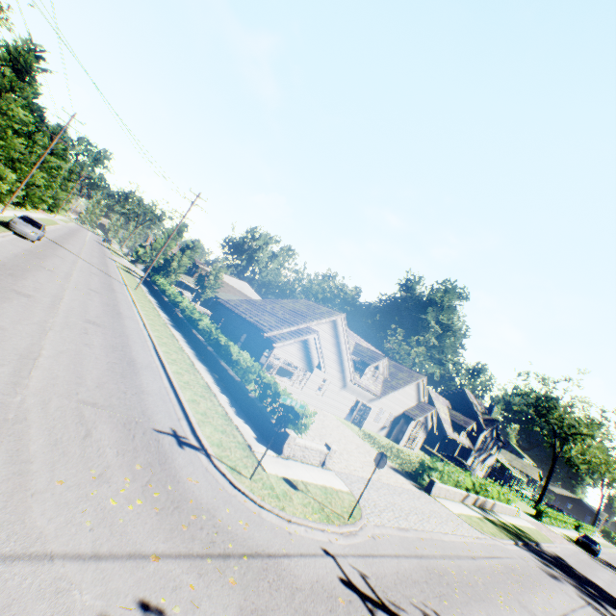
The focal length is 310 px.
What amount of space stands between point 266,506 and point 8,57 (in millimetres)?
31805

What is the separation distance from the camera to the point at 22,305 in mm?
11469

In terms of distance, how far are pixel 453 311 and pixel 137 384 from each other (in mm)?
75545

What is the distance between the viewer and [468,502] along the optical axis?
2312 centimetres

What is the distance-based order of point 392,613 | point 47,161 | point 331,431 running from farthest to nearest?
point 47,161 > point 331,431 > point 392,613

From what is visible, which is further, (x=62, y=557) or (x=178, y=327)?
(x=178, y=327)

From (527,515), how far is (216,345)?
145 feet

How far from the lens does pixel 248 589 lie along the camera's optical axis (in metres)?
5.29

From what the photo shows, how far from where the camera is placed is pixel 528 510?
145 ft

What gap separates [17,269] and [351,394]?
80.8 feet

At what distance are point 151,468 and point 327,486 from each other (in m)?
6.74

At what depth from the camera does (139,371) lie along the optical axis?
11844mm

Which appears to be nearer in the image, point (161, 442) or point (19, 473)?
point (19, 473)

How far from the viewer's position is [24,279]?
14.5m

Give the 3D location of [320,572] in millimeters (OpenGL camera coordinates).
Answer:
(263, -5777, -6734)

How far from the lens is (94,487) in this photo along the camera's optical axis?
5.50 m

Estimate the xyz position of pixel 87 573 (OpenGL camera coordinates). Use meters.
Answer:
(-2.95, -3.54, -4.12)

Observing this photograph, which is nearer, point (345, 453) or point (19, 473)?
point (19, 473)

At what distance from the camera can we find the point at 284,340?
20625mm

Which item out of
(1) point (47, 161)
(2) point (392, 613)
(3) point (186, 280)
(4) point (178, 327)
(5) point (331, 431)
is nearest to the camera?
(2) point (392, 613)

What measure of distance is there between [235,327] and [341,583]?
20.1 metres

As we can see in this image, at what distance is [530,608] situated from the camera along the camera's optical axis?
37.2ft

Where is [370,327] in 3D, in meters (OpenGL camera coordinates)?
(14.74, -4.68, -73.12)
